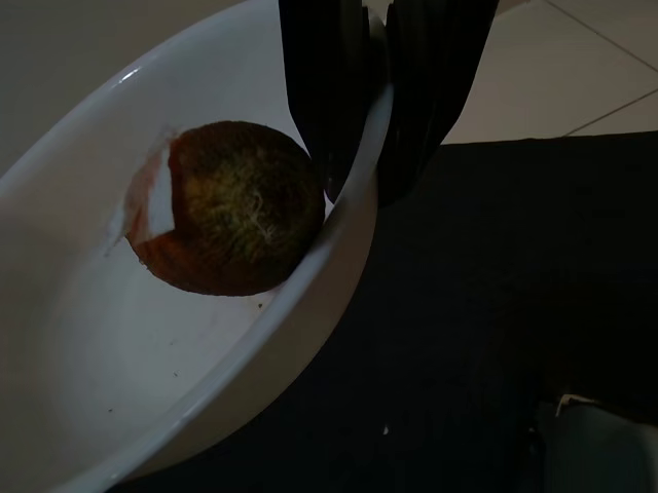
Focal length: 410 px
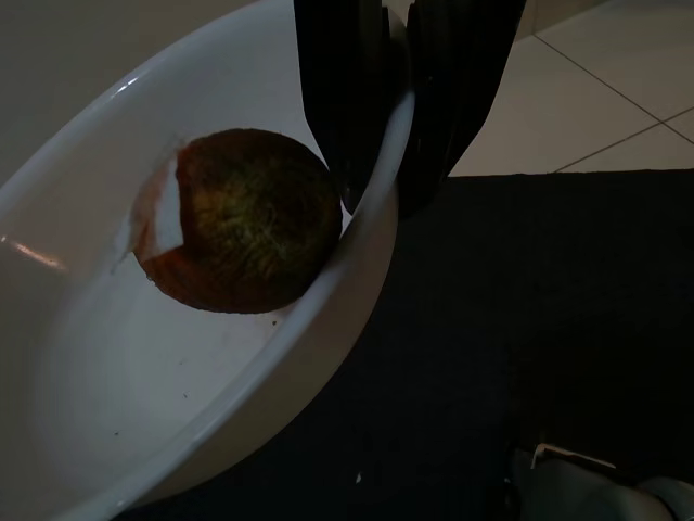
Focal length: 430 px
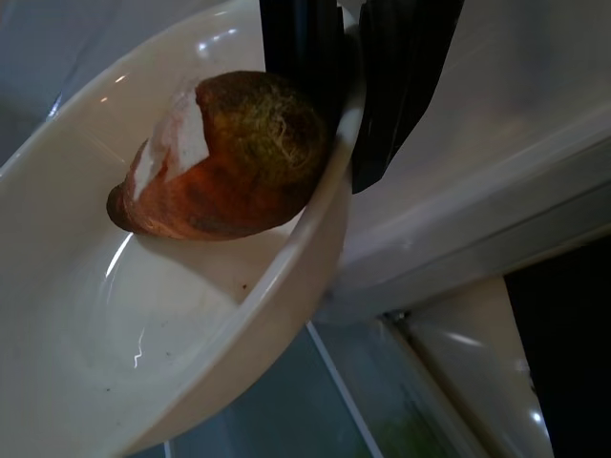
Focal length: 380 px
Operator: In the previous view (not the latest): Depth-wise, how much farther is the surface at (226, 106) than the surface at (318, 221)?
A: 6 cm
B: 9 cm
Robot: B: 9 cm
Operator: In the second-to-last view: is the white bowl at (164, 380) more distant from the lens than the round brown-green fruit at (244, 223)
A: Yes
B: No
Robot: A: Yes
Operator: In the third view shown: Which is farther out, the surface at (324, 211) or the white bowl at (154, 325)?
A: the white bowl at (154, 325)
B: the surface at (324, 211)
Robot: A: the white bowl at (154, 325)
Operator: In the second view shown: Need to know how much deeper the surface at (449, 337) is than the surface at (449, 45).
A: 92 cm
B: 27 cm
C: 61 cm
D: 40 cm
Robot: D: 40 cm
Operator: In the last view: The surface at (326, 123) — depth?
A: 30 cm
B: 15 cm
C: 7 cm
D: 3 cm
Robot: C: 7 cm
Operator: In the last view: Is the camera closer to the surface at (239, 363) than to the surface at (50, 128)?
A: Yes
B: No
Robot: A: Yes
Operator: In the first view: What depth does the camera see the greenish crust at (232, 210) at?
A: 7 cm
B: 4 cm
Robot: A: 7 cm
